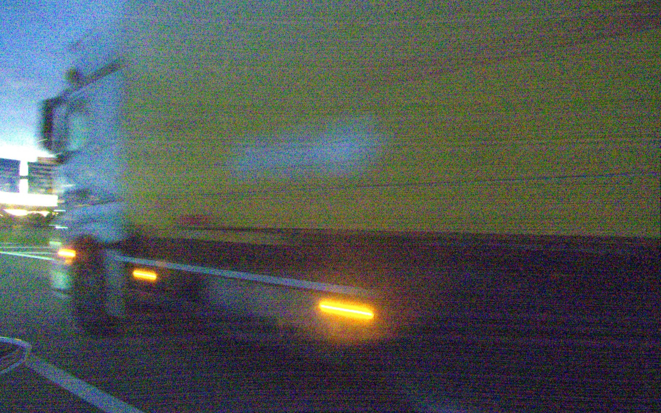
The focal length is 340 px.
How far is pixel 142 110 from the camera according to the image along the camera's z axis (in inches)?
147

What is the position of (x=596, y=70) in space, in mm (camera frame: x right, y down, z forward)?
(1273, -658, 1623)

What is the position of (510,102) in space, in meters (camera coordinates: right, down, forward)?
(0.97, -0.57, 1.82)

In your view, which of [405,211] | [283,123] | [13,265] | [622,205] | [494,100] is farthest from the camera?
[13,265]

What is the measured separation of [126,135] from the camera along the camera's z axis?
3.92 m

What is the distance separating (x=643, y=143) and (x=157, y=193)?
378 cm

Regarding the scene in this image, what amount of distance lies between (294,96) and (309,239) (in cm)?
106

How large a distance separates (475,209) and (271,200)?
1524 mm

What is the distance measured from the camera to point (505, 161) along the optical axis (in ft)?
5.99

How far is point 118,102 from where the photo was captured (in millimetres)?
4692

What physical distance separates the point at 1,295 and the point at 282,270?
259 inches

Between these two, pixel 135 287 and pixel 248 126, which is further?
pixel 135 287

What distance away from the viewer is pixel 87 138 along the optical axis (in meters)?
4.26

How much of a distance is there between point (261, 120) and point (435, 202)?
5.08ft

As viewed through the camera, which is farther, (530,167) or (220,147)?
(220,147)

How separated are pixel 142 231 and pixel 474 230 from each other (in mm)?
3392

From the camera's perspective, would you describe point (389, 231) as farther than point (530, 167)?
Yes

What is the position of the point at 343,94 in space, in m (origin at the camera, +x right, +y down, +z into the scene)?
(0.09, -0.79, 2.35)

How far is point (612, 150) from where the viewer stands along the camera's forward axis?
1623mm

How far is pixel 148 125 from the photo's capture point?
368 cm

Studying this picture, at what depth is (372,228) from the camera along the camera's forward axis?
222cm

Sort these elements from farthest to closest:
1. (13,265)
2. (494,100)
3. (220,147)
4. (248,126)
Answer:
(13,265) > (220,147) > (248,126) > (494,100)

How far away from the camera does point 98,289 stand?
4.51m
